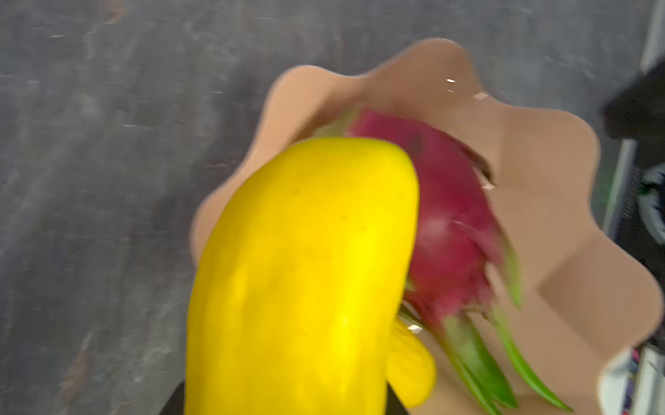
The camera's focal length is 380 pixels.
For the surface at x=45, y=347 and the surface at x=358, y=402, whose distance to the camera is larger?
surface at x=45, y=347
Checking: how far is the surface at x=572, y=140 from my camera right now in metres? Just the number.
0.255
depth of the surface at x=148, y=7
(Unit: metres) Just the number.
0.268
Which of these two is further from the camera: the surface at x=597, y=67, the surface at x=497, y=212?
surface at x=597, y=67
Depth to the surface at x=652, y=295, please. (Unit: metres) Just the number.
0.247
